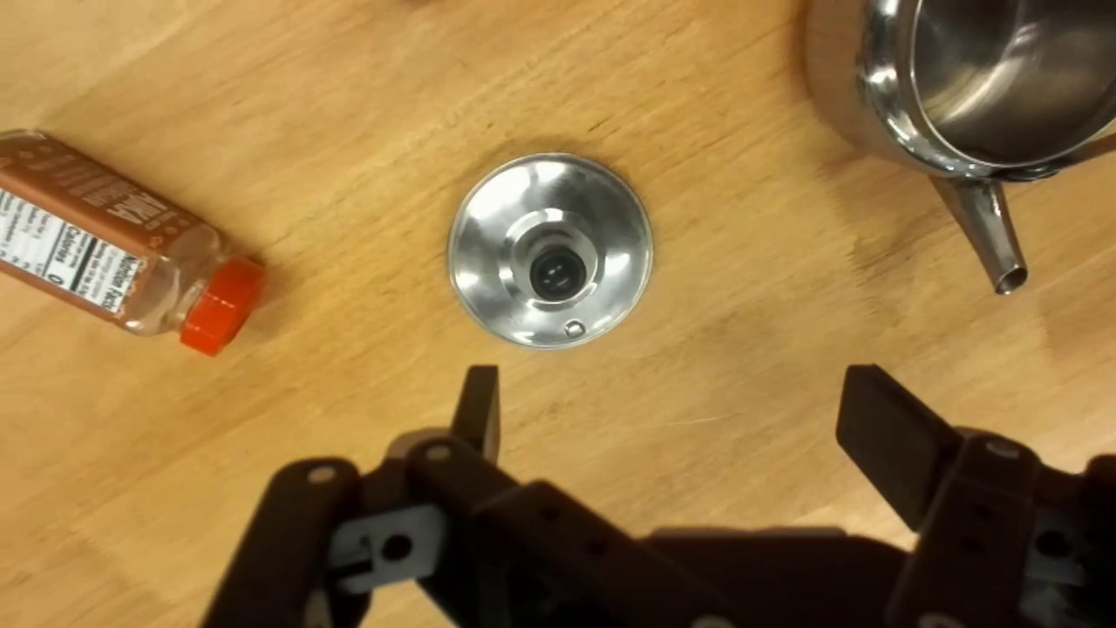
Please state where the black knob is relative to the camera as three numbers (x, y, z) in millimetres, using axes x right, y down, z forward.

(-2, -22, 278)

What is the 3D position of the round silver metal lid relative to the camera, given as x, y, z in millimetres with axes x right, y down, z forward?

(-4, -40, 285)

